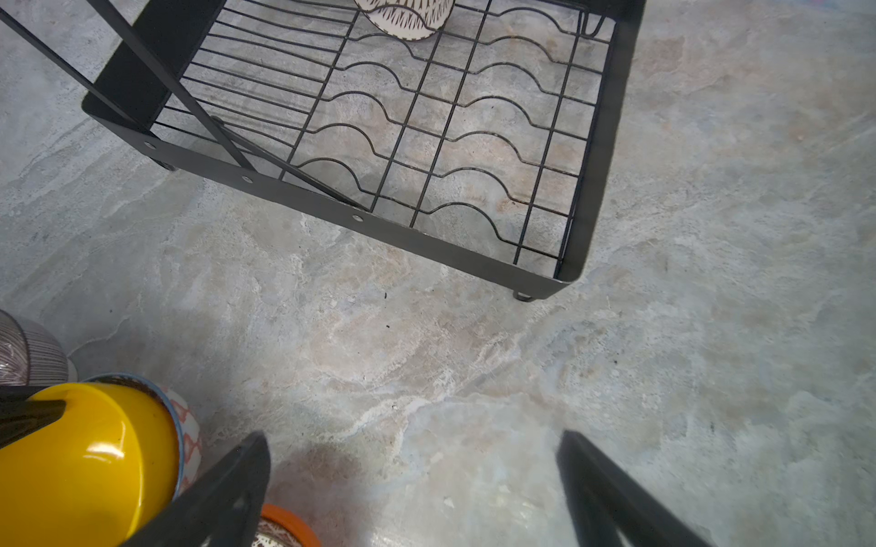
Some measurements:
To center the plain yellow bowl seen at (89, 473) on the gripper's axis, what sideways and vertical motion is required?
21.8 centimetres to the left and 11.9 centimetres down
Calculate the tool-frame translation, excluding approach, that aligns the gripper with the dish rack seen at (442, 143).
3.0 centimetres to the right and 6.1 centimetres up
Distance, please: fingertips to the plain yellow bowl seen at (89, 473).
25.8 centimetres
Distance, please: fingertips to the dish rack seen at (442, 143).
25.7 centimetres
